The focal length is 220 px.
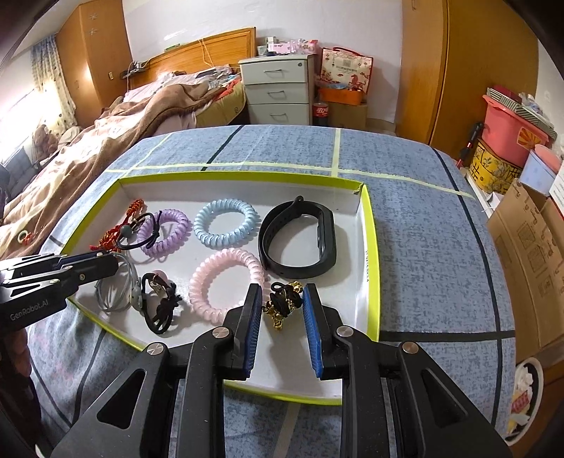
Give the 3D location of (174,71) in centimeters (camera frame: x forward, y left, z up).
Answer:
(131.4, 92.3, 145.0)

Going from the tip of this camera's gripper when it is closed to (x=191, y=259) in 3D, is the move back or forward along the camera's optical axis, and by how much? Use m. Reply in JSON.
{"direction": "forward", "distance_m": 0.030}

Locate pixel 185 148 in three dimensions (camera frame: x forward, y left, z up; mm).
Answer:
(296, 148, 138)

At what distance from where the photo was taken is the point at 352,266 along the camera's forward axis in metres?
0.146

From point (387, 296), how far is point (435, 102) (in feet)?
3.057

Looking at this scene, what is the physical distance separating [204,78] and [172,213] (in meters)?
1.441

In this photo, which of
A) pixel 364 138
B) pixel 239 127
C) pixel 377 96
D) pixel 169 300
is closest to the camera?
pixel 169 300

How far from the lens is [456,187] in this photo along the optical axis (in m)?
0.194

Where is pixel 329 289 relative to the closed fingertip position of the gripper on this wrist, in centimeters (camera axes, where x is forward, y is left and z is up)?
(0.7, -3.1, 0.2)

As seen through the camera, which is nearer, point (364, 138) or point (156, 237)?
point (156, 237)

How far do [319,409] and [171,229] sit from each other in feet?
0.606

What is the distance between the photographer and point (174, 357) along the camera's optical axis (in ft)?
0.214

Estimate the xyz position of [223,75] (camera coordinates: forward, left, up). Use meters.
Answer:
(1.147, 0.390, 1.106)

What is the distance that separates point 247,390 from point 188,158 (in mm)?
287

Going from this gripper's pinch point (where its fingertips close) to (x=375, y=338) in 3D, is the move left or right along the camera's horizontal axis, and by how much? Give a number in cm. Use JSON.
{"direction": "right", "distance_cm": 4.3}

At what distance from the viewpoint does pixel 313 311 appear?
3.55 inches

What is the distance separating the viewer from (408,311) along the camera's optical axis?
12.0cm

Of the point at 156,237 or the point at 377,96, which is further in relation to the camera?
the point at 377,96

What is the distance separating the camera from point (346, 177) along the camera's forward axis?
21.3 centimetres

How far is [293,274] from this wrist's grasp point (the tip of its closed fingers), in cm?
1.6

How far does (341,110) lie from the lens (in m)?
1.242

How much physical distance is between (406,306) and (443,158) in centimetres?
24.9

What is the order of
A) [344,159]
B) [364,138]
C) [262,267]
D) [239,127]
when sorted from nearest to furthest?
1. [262,267]
2. [344,159]
3. [364,138]
4. [239,127]

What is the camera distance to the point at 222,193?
19.3 centimetres

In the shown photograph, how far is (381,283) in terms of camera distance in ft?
0.444

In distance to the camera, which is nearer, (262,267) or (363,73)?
(262,267)

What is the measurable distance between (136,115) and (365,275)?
1.363m
